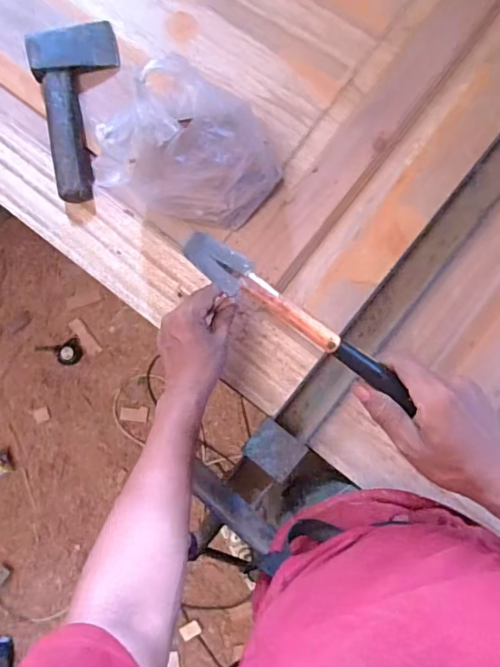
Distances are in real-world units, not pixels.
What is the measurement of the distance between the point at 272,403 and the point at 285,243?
0.205 metres

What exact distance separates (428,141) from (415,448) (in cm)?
44.5

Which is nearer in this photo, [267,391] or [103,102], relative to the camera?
[267,391]

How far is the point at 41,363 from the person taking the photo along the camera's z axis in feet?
5.258

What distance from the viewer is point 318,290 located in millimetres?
629

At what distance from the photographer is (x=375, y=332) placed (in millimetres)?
621

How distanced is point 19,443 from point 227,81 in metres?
1.279

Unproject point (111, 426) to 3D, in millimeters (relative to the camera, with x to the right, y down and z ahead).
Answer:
(-430, 289, 1558)

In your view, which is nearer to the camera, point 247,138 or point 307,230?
point 247,138

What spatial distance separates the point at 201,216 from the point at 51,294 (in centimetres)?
120.0

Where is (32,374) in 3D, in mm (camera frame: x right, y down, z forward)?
(-684, 130, 1571)

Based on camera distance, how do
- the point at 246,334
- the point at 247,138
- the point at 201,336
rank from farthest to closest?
1. the point at 246,334
2. the point at 247,138
3. the point at 201,336

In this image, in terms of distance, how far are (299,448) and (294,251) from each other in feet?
0.804

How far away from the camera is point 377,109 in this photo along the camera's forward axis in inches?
26.11

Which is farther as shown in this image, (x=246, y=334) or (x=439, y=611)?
(x=246, y=334)

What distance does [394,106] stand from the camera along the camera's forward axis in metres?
0.663

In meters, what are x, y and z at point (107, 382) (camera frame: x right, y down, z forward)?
(-0.443, 0.152, 1.550)

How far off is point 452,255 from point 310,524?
36.9cm

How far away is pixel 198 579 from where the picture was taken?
1.456m

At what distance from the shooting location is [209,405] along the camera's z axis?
148.4 centimetres

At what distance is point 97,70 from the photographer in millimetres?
700

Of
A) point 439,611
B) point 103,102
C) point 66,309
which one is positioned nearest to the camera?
point 439,611

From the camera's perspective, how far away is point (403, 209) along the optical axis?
63.4 centimetres
